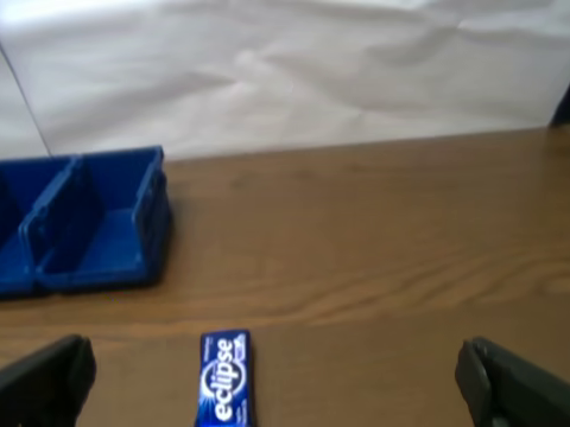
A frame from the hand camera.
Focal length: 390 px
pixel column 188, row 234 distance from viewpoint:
45cm
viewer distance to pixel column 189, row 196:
53cm
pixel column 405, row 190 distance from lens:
52cm
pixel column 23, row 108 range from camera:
54cm
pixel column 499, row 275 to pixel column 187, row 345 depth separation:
6cm
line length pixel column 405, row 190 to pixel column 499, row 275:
17cm
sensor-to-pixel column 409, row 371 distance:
29cm
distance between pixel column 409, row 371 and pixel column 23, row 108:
59cm
